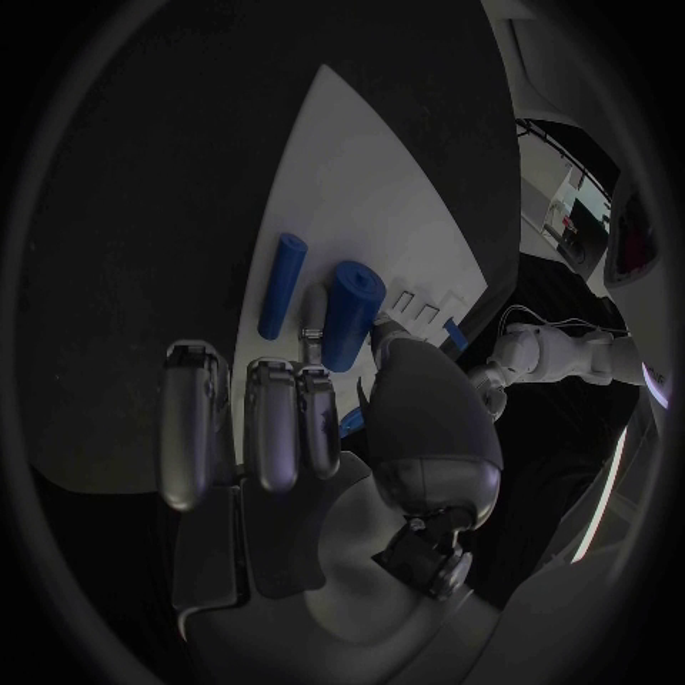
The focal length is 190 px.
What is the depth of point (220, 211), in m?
0.071
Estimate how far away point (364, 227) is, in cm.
10.5
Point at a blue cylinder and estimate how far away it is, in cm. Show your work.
Pixel: (291, 253)
Edge pixels: (262, 336), (295, 237)
Apparent size = √((295 - 262)² + (336 - 237)²) = 104 px
True size ≈ 5.0 cm
Distance from the camera = focal length · true size / apparent size = 190 · 5.0 / 104 = 9.1 cm
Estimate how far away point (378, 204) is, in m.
0.099
